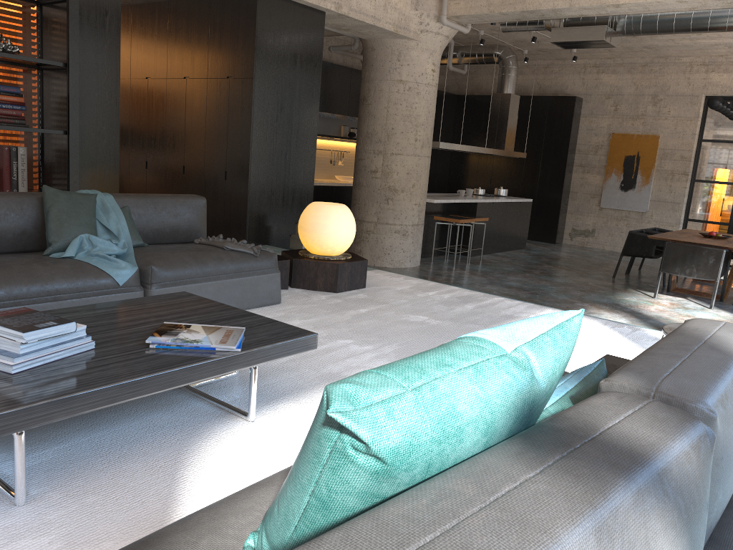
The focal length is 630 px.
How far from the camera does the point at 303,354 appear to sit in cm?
332

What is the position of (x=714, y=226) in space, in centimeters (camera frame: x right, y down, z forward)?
(661, -92, 1207)

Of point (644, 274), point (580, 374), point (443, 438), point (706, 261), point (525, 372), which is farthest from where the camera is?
point (644, 274)

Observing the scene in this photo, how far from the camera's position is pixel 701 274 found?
791 cm

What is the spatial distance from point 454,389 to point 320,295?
12.7 feet

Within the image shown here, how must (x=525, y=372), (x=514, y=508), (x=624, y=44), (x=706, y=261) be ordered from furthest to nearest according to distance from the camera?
(x=624, y=44)
(x=706, y=261)
(x=525, y=372)
(x=514, y=508)

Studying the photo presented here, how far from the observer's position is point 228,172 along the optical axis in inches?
266

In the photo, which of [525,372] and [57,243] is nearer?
[525,372]

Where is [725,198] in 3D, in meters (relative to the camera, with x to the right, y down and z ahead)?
(6.74, -1.43, 11.91)

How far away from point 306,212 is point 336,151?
8361 mm

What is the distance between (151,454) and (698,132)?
1258cm

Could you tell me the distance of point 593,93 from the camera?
13.0m

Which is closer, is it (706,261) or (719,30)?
(719,30)

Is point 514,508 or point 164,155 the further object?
point 164,155

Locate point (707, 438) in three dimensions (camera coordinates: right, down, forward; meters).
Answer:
(0.55, 0.27, 1.03)

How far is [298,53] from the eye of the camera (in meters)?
6.81

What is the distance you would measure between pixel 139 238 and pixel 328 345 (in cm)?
136

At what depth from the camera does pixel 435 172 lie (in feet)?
46.9

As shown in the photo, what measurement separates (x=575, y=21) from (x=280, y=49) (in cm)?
376

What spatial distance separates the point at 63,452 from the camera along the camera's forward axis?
2.09m

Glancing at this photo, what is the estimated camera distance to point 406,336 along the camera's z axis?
3.82 meters

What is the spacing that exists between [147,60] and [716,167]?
33.5 ft

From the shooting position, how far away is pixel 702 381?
1224 millimetres
